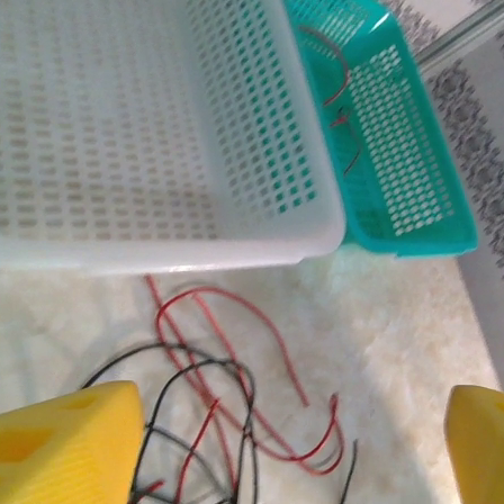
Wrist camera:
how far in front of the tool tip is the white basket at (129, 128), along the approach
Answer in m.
0.291 metres forward.
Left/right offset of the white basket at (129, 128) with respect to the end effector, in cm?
About 13.3 centimetres to the left, I think.
